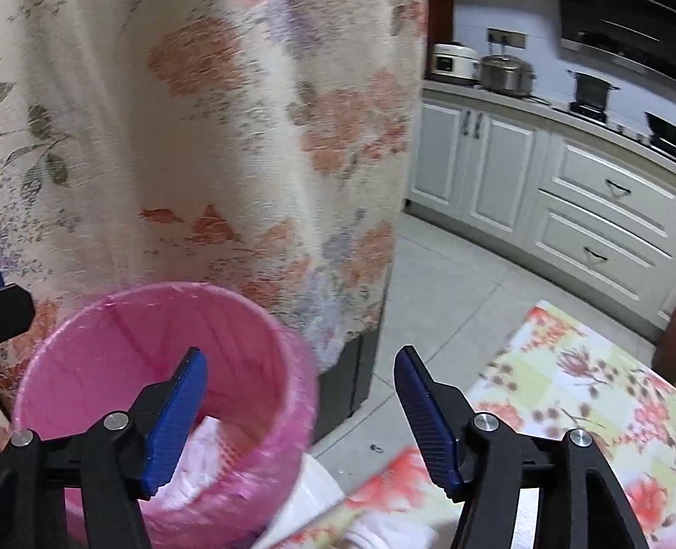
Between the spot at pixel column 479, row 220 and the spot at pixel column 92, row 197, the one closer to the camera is the spot at pixel column 92, row 197.
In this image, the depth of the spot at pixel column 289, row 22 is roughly 0.274m.
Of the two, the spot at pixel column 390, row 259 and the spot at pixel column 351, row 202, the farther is the spot at pixel column 390, row 259.
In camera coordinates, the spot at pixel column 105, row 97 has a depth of 0.204m.
